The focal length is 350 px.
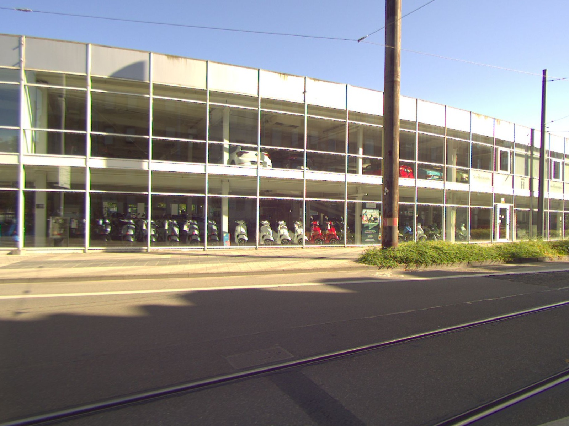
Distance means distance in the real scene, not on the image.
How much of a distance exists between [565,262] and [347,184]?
895cm

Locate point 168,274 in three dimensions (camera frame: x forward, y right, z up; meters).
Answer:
(8.69, -2.86, -1.46)

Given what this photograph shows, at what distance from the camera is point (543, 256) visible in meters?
13.6

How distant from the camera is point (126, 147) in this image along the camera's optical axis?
27411 millimetres

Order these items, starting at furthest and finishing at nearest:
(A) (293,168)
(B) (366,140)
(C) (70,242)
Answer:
(B) (366,140) → (A) (293,168) → (C) (70,242)

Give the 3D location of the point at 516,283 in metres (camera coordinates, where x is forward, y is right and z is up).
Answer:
(7.73, 5.24, -1.52)

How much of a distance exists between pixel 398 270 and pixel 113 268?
295 inches

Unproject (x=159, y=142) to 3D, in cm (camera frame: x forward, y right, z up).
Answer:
(2522, -884, 484)

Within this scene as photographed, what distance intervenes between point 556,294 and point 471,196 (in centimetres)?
1568

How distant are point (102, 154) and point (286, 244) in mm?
7562

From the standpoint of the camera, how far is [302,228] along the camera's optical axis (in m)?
15.0

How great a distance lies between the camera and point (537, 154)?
2197cm

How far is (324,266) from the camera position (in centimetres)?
1002

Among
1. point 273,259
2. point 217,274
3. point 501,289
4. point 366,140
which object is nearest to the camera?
point 501,289

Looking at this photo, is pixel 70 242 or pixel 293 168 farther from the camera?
pixel 293 168

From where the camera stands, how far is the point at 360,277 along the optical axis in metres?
8.36

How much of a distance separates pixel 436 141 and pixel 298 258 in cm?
1412

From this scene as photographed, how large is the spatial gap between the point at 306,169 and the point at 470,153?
14.7m

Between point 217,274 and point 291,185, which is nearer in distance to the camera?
point 217,274

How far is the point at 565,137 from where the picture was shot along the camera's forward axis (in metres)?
24.6

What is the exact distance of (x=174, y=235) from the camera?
534 inches

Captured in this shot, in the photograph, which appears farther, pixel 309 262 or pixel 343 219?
pixel 343 219

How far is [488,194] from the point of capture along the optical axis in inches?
788
